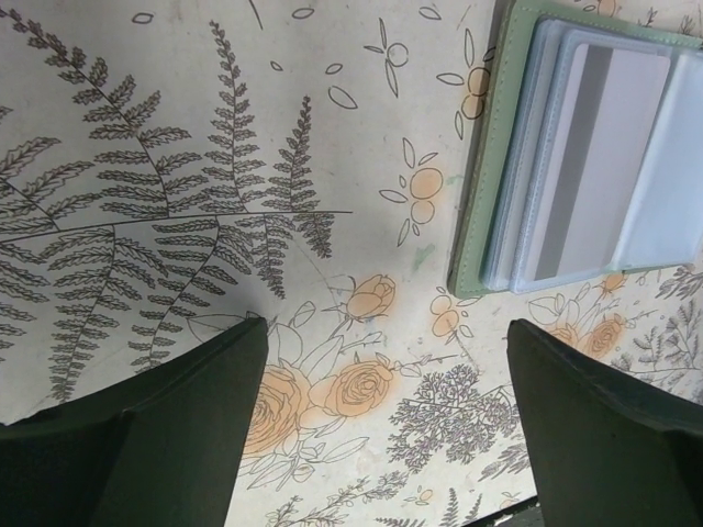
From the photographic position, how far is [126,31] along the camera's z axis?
10.9cm

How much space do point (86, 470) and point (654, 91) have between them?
205 mm

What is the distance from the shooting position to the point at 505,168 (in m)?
0.161

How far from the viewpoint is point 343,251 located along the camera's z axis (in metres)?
0.155

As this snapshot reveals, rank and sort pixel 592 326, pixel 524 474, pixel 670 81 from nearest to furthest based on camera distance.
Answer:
1. pixel 670 81
2. pixel 592 326
3. pixel 524 474

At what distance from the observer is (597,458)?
8.3cm

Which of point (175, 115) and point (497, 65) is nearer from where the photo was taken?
point (175, 115)

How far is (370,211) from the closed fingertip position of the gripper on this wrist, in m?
0.038

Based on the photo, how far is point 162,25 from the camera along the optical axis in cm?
11.1

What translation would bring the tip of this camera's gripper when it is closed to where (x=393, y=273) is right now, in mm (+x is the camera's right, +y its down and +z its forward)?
(4, -17, 19)

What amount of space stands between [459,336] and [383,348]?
0.036 metres

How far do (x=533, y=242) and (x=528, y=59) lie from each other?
6.4 centimetres

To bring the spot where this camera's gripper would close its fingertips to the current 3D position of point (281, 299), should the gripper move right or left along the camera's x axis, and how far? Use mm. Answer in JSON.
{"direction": "left", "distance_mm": 34}

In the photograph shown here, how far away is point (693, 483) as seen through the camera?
0.055 meters

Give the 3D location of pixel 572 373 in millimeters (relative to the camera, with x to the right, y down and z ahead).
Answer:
(46, 23, 94)

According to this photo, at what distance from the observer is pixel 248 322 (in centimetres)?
14.4

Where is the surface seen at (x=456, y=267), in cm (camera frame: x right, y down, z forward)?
(3.9, 0.1, 17.4)

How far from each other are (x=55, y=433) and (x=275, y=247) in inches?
3.40

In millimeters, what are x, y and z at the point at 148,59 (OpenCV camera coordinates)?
(-46, -47, 113)

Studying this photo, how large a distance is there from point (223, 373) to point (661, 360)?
0.948 ft

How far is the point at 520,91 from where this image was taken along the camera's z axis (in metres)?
0.151

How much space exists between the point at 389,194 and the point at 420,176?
0.041 ft

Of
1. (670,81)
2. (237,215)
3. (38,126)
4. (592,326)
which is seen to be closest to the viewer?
(38,126)

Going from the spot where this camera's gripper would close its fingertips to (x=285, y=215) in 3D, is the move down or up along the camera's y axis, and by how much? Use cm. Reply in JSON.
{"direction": "up", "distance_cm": 3.4}

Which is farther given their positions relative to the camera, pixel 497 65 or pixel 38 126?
pixel 497 65

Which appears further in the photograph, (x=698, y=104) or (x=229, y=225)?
(x=698, y=104)

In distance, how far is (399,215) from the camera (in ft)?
0.519
